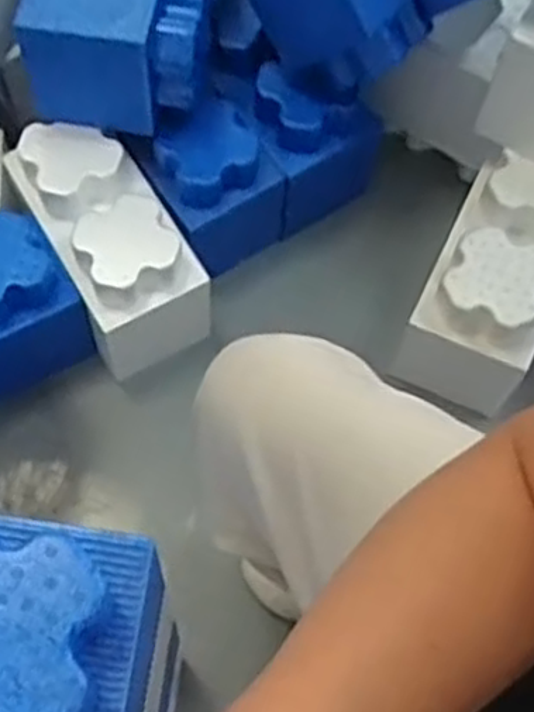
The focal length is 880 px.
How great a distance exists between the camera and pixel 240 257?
126.7 centimetres

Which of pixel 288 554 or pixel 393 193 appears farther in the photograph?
pixel 393 193

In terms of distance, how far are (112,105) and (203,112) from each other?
12.1cm

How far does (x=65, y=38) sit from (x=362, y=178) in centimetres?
51.3

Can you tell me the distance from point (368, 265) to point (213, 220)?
0.848ft

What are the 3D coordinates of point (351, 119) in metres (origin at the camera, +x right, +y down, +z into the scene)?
(0.104, -0.298, 1.214)

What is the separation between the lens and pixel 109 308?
3.566ft

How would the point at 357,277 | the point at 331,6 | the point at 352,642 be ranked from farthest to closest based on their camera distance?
the point at 357,277
the point at 331,6
the point at 352,642

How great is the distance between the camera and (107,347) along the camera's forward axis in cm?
117.4

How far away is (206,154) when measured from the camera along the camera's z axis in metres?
1.148

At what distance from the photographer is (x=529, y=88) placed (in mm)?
1087

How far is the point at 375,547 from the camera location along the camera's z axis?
367 millimetres

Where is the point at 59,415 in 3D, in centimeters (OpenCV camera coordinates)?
(-28.2, 8.0, 118.3)

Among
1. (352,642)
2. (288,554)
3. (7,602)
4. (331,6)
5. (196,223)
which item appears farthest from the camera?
(196,223)

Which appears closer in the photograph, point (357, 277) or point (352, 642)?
point (352, 642)

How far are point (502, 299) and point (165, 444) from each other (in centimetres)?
49.1

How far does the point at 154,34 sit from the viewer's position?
104.4 centimetres

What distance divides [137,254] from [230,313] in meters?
0.275

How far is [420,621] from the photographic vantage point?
1.097 ft

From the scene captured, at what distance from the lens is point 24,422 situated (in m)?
1.163

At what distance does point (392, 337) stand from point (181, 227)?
1.219 feet

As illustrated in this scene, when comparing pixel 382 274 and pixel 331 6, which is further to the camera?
pixel 382 274

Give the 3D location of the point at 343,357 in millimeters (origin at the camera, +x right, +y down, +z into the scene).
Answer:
(58, 3, 700)
